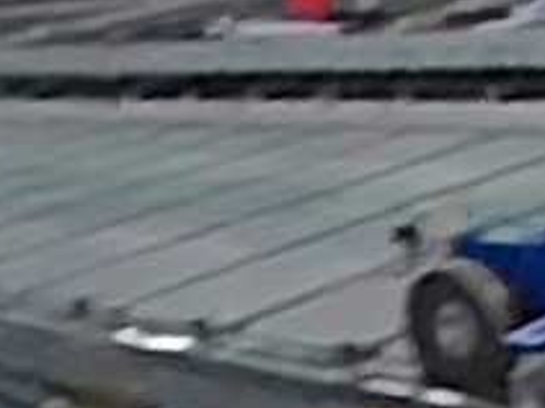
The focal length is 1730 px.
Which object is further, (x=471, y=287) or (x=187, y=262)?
(x=187, y=262)

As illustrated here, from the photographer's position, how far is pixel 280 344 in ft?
4.99

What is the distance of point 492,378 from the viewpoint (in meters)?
1.29

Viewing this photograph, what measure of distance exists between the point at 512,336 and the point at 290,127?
1.35 metres

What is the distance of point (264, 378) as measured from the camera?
4.865 ft

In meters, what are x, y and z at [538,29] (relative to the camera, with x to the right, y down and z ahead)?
(0.402, -0.264, 2.598)

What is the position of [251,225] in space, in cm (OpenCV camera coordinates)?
(-2.3, 2.5, 200.2)

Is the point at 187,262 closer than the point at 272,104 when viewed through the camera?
Yes

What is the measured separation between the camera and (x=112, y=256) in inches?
77.95

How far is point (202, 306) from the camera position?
1730 mm

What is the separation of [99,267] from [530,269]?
0.75m

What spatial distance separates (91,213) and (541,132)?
0.57 m

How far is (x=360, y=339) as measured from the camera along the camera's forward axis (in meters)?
1.45

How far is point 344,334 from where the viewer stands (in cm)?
147.3

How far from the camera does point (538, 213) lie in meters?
1.83

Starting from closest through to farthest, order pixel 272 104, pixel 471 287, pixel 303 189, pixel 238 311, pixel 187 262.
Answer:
pixel 471 287 → pixel 238 311 → pixel 187 262 → pixel 303 189 → pixel 272 104

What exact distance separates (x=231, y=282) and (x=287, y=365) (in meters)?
0.35

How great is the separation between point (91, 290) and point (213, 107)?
1.01 metres

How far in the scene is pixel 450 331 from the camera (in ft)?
4.27

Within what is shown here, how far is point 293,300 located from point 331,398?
0.911 feet

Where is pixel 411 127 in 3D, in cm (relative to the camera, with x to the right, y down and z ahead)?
(17.9, -9.8, 222.1)

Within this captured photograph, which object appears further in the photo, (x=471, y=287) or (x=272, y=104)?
(x=272, y=104)

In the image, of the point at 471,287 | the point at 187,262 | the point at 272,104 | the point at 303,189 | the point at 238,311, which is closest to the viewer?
the point at 471,287
